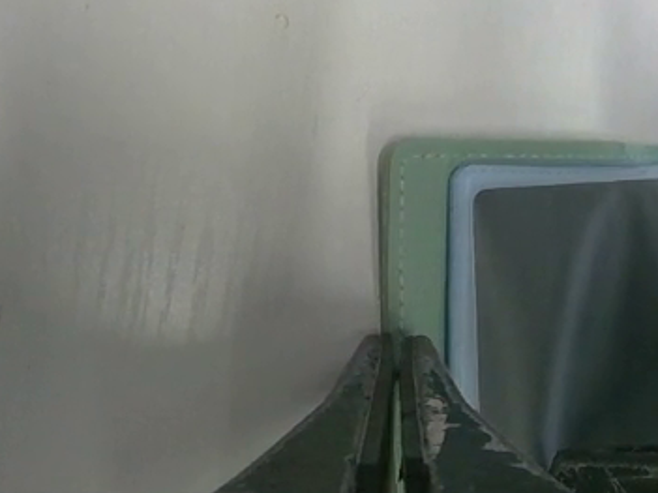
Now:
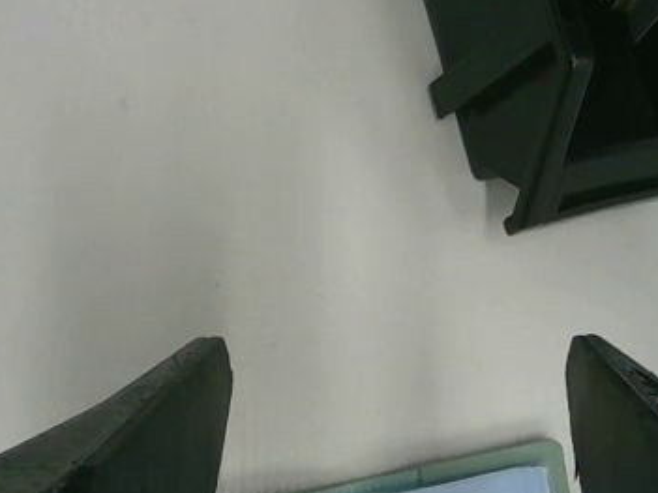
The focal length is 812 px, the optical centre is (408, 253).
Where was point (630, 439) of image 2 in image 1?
on the gripper
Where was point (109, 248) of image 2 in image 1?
out of view
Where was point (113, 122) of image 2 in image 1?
out of view
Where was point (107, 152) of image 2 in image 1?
out of view
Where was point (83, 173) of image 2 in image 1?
out of view
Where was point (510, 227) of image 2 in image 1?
out of view
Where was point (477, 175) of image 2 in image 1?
out of view
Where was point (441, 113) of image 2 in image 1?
out of view
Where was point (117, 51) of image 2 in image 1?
out of view
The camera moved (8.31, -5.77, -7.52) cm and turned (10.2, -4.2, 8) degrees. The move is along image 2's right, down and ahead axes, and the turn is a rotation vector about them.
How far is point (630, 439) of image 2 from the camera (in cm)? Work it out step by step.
Match in image 1: it moves with the camera, so can't triangulate
Estimated depth ≈ 10.7 cm
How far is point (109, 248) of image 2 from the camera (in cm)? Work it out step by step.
Match in image 1: out of view, so can't triangulate
Estimated depth ≈ 23.9 cm
